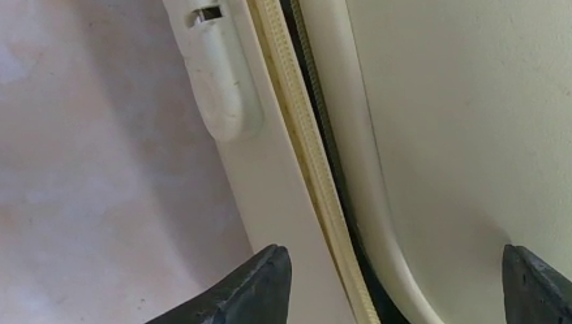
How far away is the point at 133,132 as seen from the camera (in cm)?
26.8

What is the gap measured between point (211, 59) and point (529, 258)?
0.097 metres

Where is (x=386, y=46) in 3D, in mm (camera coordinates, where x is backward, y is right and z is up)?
(-146, 26, 30)

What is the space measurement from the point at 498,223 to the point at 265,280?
2.63 inches

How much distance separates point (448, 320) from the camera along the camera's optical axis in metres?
0.157

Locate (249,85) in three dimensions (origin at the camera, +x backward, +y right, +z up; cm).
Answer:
(-16.0, -0.9, 2.1)

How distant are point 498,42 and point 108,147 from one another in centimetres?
18.0

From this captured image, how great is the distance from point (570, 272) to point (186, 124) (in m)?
0.190

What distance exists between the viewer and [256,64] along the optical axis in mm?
154

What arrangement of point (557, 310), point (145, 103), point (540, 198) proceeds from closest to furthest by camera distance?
point (557, 310), point (540, 198), point (145, 103)

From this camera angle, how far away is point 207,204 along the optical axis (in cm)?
28.2

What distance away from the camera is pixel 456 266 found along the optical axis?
15.2 centimetres

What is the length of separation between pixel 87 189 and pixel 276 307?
14.8 centimetres

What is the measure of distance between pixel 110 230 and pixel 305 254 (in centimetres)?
12.1

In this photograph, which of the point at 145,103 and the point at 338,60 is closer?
the point at 338,60

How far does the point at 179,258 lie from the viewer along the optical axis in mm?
273

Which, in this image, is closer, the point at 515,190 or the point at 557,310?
the point at 557,310

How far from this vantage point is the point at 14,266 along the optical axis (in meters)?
0.239

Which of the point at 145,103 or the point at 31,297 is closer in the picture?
the point at 31,297

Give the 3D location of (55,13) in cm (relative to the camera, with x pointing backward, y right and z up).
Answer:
(-25.5, -9.3, 6.1)

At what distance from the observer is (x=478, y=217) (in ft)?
0.482

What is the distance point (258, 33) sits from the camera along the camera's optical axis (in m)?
0.150

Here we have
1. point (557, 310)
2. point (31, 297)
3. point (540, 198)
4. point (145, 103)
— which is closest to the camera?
point (557, 310)
